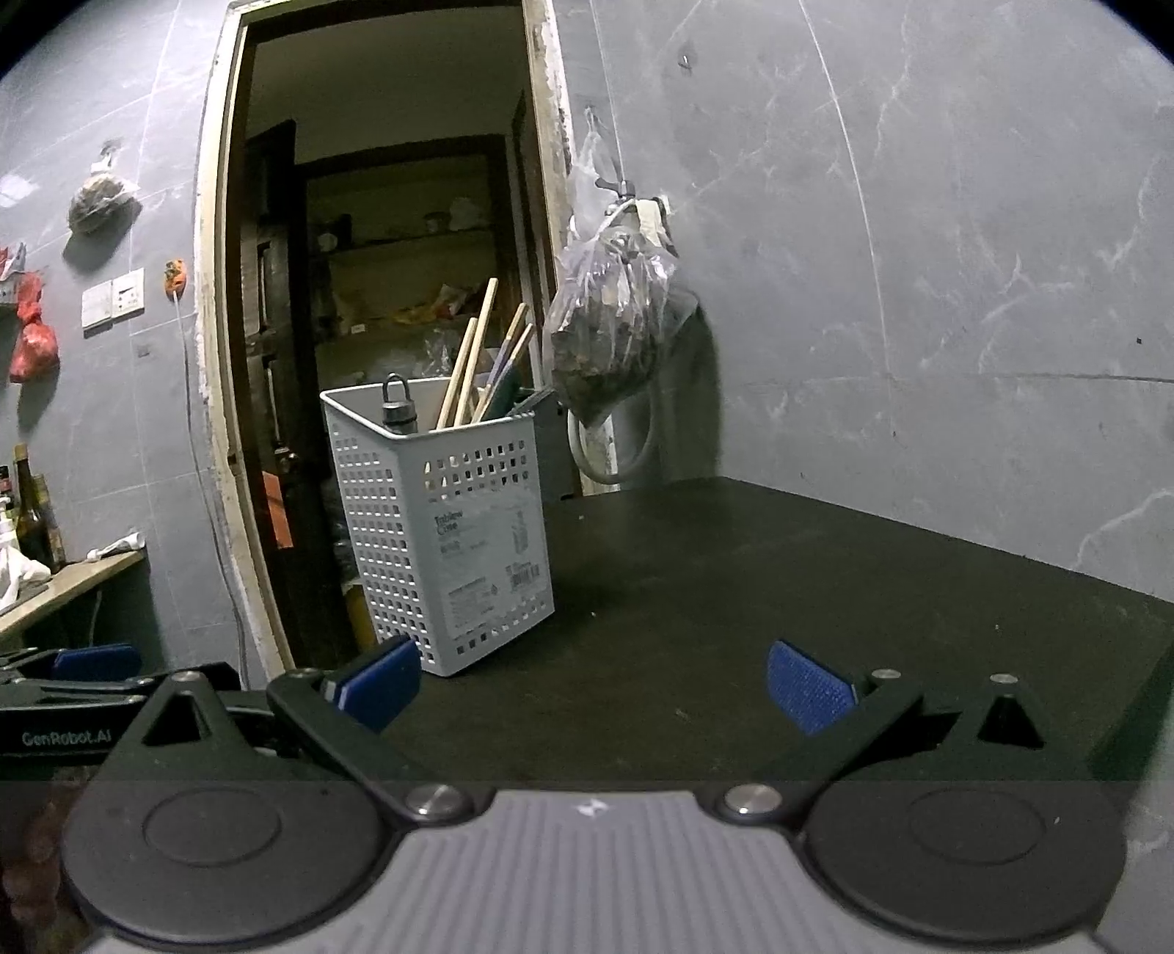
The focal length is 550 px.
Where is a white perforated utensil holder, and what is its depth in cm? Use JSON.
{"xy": [442, 508], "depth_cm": 29.3}
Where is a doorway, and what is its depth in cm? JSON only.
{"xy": [381, 177], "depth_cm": 187.2}
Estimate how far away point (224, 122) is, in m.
0.721
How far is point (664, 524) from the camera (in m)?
0.588
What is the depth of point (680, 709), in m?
0.247
